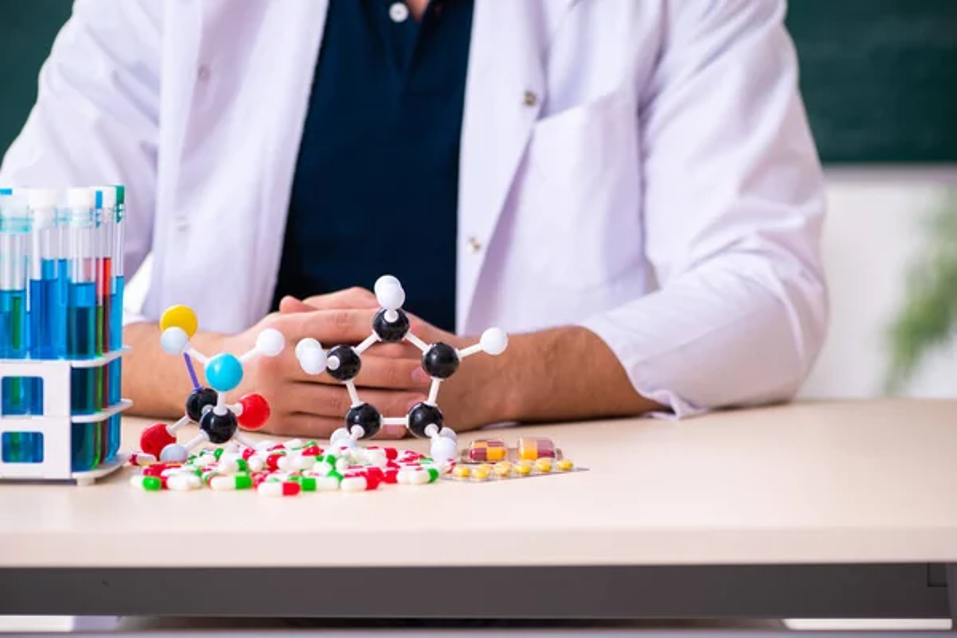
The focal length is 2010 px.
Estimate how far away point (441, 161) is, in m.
1.56
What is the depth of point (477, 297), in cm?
157.0
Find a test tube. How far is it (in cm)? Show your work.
Location: (82, 322)
Edge pixels: (78, 189), (85, 469)
Apparent size = √((85 - 78)² + (469 - 189)²) = 280 px
Real size ≈ 14.5 cm
Distance = focal length × real size / apparent size = 2010 × 14.5 / 280 = 104.1 cm
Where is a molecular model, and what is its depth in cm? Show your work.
Location: (431, 361)
Edge pixels: (295, 351), (501, 353)
Apparent size = √((501 - 295)² + (353 - 351)²) = 206 px
Real size ≈ 11.4 cm
Distance = focal length × real size / apparent size = 2010 × 11.4 / 206 = 111.2 cm
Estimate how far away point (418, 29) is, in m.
1.58
